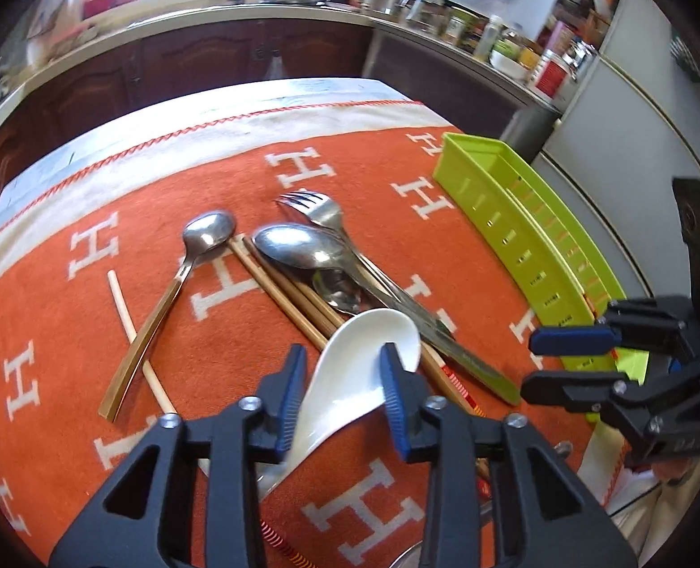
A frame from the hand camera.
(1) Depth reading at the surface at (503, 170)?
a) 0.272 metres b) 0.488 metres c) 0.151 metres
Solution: a)
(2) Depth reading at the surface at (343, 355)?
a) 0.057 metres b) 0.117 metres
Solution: b)
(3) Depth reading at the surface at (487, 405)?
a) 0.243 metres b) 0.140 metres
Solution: b)
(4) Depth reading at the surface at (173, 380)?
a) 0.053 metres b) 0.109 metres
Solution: b)
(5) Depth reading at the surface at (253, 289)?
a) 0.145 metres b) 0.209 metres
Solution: a)
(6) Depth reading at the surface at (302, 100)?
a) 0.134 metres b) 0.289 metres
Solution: b)
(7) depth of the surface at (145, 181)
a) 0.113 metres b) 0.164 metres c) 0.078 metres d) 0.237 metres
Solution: b)
